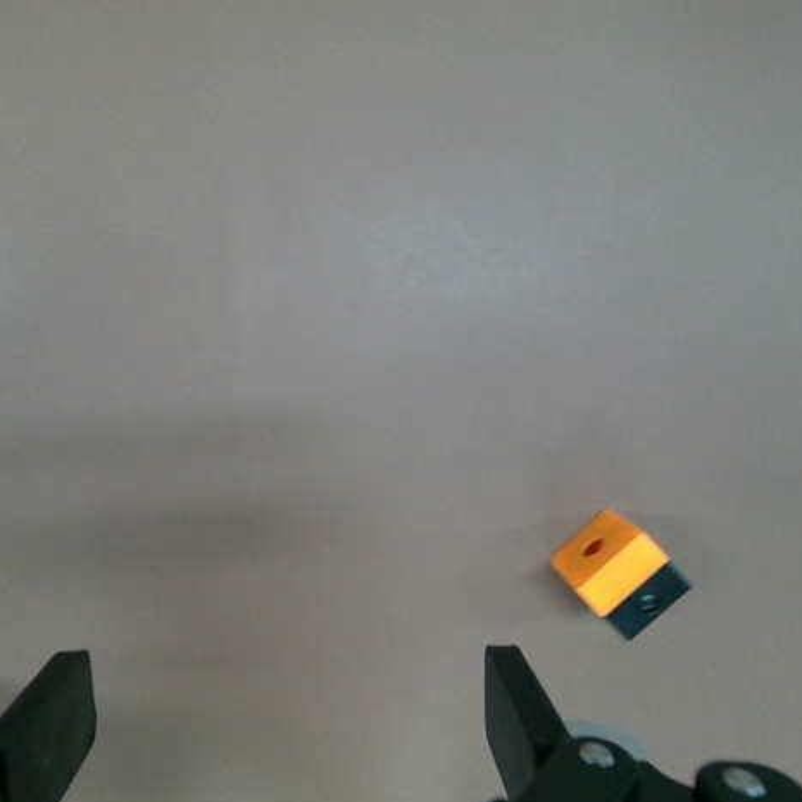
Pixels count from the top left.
Prompt: If I'm looking through this camera, how far away is the orange block?
Response: 543 millimetres

Prompt: How broad is the orange block?
Response: 73 millimetres

